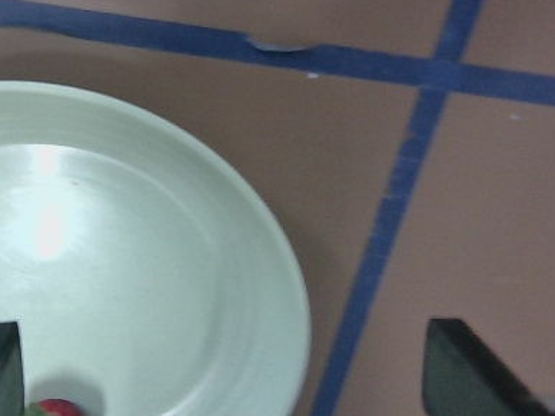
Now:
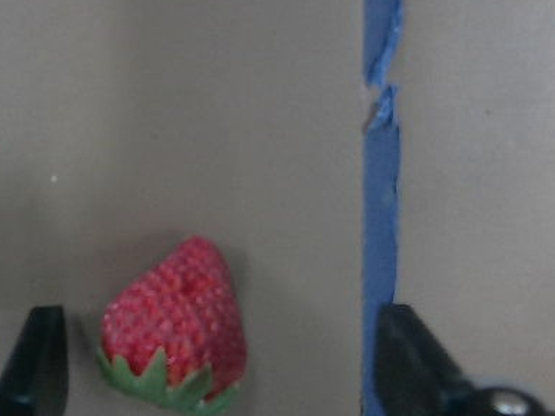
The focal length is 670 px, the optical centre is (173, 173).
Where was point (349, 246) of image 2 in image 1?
out of view
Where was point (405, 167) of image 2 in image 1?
out of view
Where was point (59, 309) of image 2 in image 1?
on the gripper
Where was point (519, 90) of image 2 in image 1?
out of view
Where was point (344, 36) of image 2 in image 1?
out of view
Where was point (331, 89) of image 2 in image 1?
out of view
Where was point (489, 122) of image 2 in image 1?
out of view
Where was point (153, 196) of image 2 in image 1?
out of view
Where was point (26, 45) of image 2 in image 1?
out of view
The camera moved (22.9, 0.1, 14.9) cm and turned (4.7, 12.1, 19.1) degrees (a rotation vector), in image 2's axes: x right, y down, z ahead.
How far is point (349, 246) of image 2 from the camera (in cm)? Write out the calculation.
In image 1: out of view, so can't triangulate
Estimated depth ≈ 16.6 cm
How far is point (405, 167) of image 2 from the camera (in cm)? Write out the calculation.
In image 1: out of view, so can't triangulate
Estimated depth ≈ 16.3 cm
